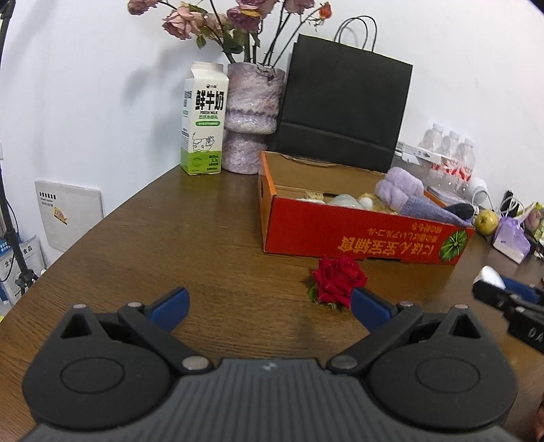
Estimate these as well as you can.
Q1. What's the distance from my viewpoint to the surface at <275, 96>? Reply in plain English.
A1. About 47.0 centimetres from the camera.

Q2. Depth to the surface at <273, 304>, please. Reply in plain English.
A2. It's 22.0 centimetres away.

Q3. The surface at <457, 230> or the surface at <73, 282>, farther from camera? Reply in plain English.
A3. That's the surface at <457, 230>.

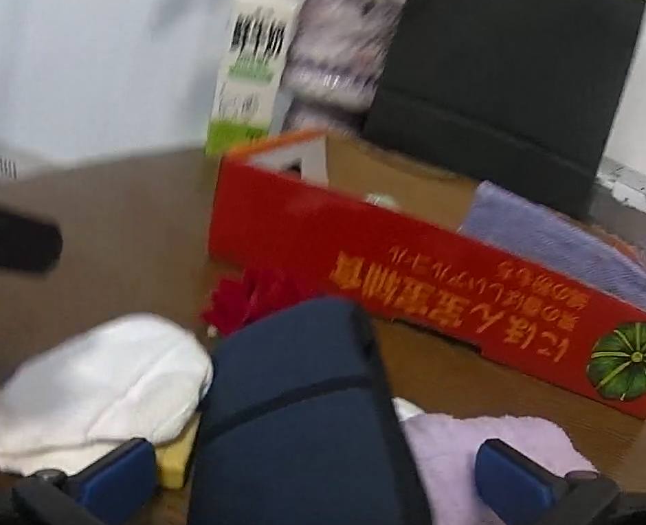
Q4. What's the distance from my viewpoint to the surface at <510, 150>? Reply in plain English.
A4. About 49.8 centimetres from the camera.

Q5. Depth to the surface at <597, 286>, please. Reply in plain English.
A5. It's 27.0 centimetres away.

Q6. The surface at <354, 134> or the surface at <506, 315>, farther from camera? Reply in plain English.
A6. That's the surface at <354, 134>.

